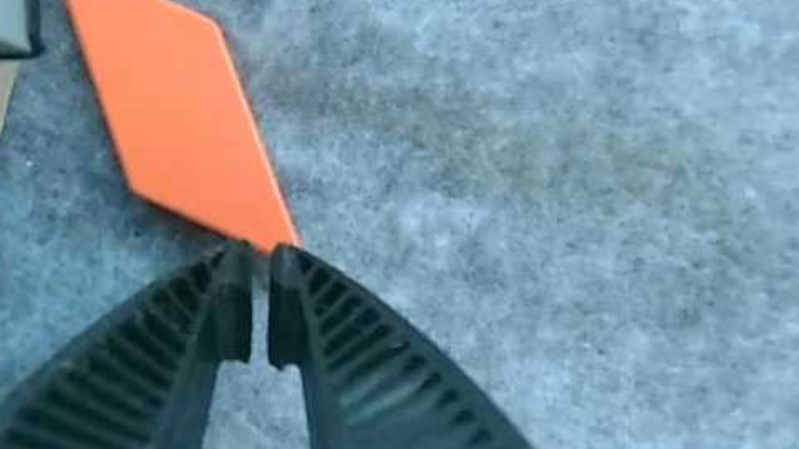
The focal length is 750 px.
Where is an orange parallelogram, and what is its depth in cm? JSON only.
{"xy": [171, 105], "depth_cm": 13.5}
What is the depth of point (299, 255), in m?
0.12
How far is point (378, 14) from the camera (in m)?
0.15
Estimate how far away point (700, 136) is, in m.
0.15
